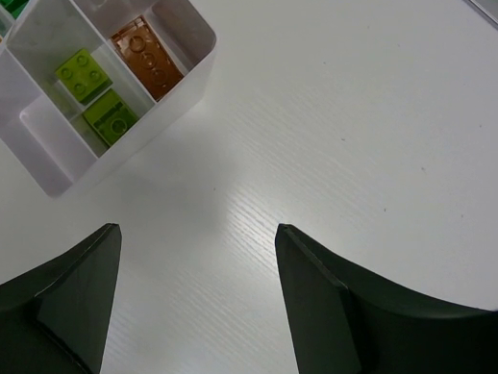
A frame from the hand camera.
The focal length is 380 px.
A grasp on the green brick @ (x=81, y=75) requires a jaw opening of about 3 centimetres.
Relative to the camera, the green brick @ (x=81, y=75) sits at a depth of 30 centimetres.
